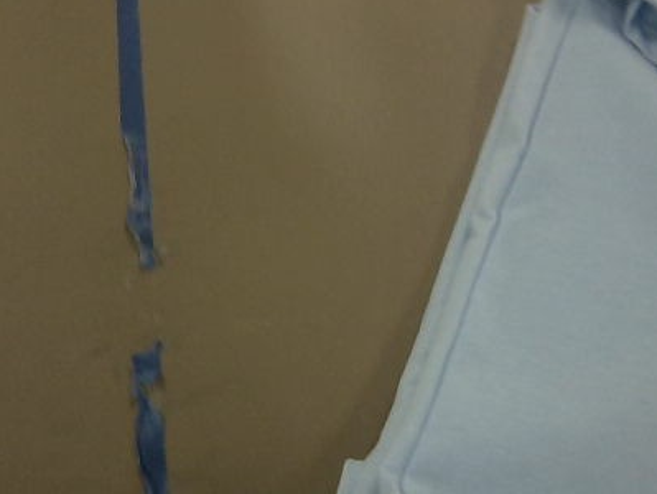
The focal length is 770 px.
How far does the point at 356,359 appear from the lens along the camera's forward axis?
24.2 cm

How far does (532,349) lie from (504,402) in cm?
2.1

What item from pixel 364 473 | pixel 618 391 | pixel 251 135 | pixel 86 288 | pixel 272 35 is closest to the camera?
pixel 364 473

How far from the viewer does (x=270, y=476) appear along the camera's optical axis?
22.4 cm

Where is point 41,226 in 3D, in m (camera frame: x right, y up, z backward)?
(-0.105, 0.008, -0.276)

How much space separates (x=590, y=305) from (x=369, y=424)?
0.266 ft

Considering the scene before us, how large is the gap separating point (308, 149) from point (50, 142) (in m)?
0.10

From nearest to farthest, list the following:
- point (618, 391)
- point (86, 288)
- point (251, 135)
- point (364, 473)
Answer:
point (364, 473) → point (618, 391) → point (86, 288) → point (251, 135)

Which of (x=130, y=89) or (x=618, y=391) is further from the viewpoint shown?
(x=130, y=89)

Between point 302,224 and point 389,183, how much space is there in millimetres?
35

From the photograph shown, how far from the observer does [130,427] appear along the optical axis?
23.4cm

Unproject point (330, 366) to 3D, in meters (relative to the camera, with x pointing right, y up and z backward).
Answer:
(0.000, -0.038, -0.242)

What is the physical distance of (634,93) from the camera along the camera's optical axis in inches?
11.40

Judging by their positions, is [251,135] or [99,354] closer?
[99,354]

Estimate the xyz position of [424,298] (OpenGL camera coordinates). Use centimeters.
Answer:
(3.1, -1.7, -25.3)

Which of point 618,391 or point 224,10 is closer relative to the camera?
point 618,391

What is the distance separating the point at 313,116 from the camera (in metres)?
0.30

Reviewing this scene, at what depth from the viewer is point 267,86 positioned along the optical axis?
0.31 m

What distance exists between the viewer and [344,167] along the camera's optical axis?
0.28m

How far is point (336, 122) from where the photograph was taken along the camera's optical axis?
0.967 feet

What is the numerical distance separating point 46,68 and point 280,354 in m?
0.17

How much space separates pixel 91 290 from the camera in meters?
0.26

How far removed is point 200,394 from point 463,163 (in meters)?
0.12
